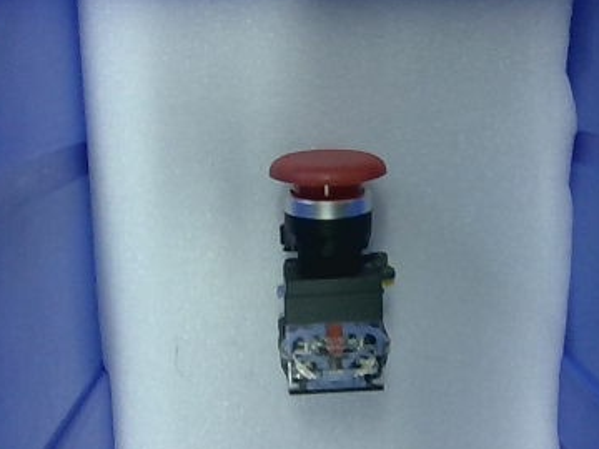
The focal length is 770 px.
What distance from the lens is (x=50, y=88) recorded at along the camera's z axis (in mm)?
239

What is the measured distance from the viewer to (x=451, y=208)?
10.91 inches

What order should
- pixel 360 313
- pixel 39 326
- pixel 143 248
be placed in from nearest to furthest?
pixel 39 326
pixel 360 313
pixel 143 248

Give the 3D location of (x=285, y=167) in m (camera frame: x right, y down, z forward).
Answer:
(-0.005, -0.018, 0.247)

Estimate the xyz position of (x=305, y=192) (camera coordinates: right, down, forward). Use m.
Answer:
(0.002, -0.011, 0.249)

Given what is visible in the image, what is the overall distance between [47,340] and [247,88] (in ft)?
0.35

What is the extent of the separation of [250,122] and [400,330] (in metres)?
0.09

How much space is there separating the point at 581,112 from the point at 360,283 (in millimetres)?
97

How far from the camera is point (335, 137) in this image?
0.892 feet

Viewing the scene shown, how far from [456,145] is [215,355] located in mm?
116

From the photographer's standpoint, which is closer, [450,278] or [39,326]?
[39,326]

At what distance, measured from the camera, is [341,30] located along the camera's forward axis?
0.27 m

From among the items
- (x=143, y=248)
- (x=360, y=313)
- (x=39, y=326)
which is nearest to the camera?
(x=39, y=326)

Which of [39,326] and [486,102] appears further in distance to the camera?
[486,102]

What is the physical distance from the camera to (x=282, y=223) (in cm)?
27.7

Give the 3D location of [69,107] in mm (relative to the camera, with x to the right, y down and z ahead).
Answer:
(-76, -39, 254)

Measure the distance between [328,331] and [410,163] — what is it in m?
0.07

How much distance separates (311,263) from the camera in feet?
0.83

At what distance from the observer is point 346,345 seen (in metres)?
0.26

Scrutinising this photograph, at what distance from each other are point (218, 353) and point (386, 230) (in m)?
0.08

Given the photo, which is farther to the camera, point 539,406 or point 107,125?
point 539,406

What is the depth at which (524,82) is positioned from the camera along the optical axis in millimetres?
269

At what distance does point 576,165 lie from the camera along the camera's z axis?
0.893 ft
